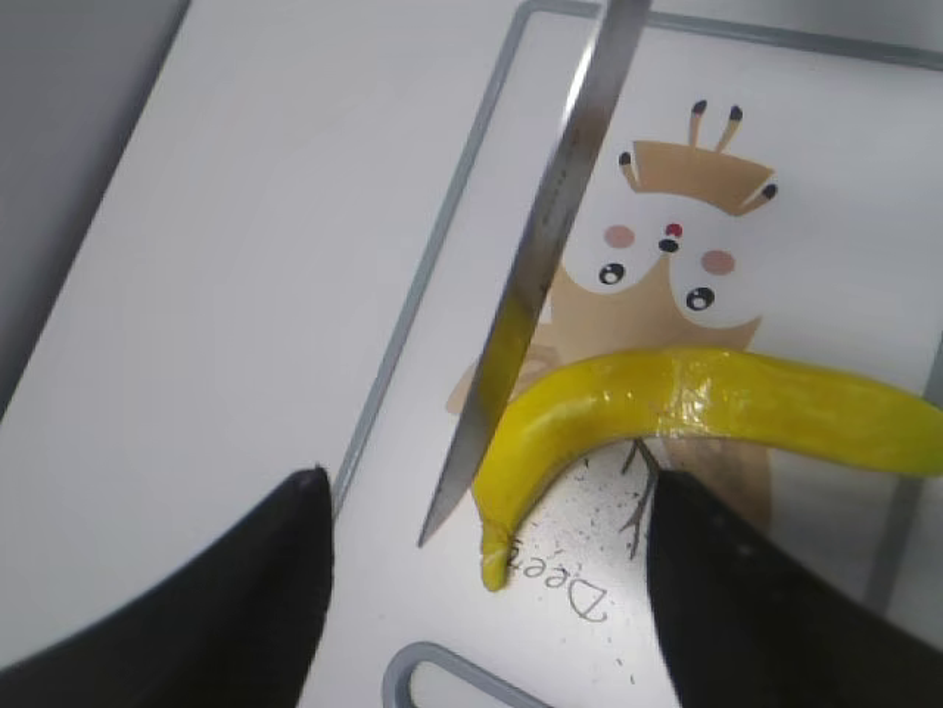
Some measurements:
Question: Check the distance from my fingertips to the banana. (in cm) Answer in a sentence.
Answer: The gap is 17.9 cm.

